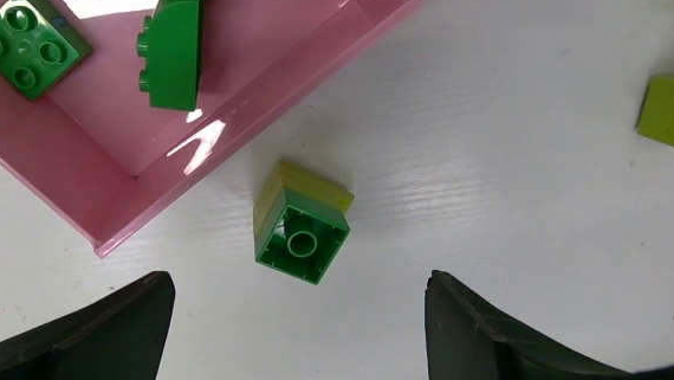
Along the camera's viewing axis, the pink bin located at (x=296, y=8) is 21.4 cm out.
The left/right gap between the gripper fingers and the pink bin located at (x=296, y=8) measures 0.3 cm to the right.
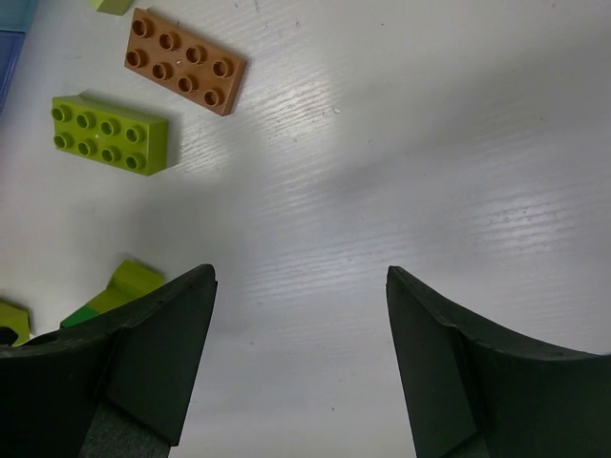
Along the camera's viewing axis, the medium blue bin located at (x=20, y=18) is 21.7 cm out.
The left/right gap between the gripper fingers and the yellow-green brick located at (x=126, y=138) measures 10.0 cm to the left.
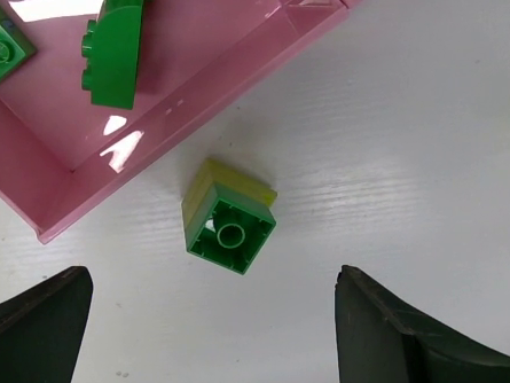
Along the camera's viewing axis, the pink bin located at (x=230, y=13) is 22.1 cm out.
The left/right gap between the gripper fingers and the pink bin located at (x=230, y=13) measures 1.3 cm to the right.
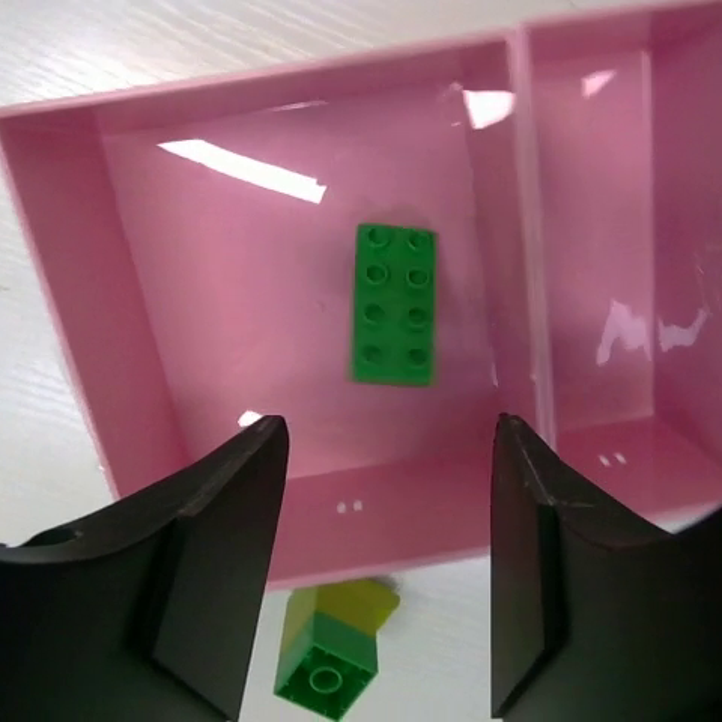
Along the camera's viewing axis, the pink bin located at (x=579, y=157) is 23.7 cm out.
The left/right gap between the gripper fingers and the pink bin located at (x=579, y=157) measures 8.1 cm to the right.
